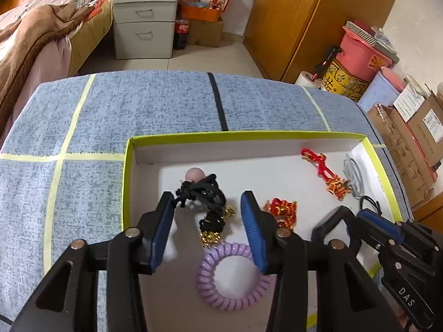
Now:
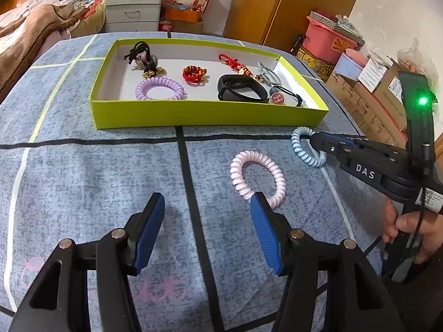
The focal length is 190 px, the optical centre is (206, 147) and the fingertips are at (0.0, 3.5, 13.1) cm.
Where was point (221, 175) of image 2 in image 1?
out of view
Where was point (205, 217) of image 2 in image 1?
out of view
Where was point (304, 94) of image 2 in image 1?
[382, 197]
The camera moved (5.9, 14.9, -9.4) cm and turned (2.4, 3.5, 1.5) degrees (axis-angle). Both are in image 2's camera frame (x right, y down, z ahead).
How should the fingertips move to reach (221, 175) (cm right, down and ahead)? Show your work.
Match in image 1: out of view, so can't triangulate
Depth by eye ≈ 15.6 cm
Right of the camera = (x − centre x) × depth / focal length = (221 − 206) × 15.6 / 190 = 1.2 cm
Down from the camera = (y − centre y) × depth / focal length = (175 − 147) × 15.6 / 190 = 2.3 cm
Offset = (right, down, depth) − fingertips = (1.2, 2.3, 15.6) − (0.0, 3.5, 13.1) = (1.2, -1.2, 2.5) cm
Between the fingers? no
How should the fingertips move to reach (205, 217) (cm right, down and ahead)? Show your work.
Match in image 1: out of view, so can't triangulate
Depth by eye ≈ 13.1 cm
Right of the camera ≈ 0.0 cm
Down from the camera ≈ 5.0 cm
Offset = (right, down, depth) − fingertips = (0.0, 5.0, 13.1) − (0.0, 3.5, 13.1) = (0.0, 1.5, 0.0) cm
Between the fingers? maybe
